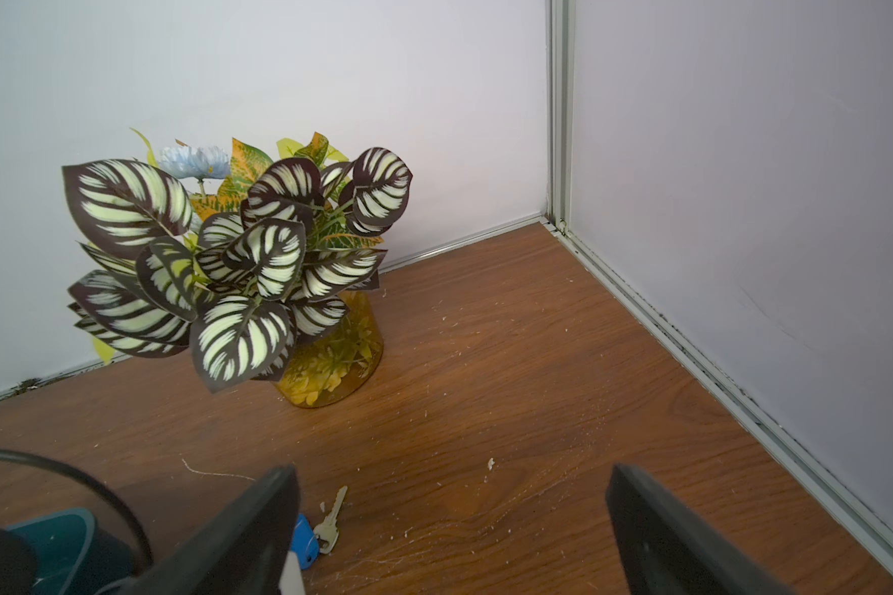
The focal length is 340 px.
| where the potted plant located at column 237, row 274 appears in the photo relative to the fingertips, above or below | Above |
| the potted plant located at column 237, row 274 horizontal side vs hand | Left |
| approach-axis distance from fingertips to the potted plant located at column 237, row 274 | 0.152 meters |
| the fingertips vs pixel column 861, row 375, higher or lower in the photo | Lower |
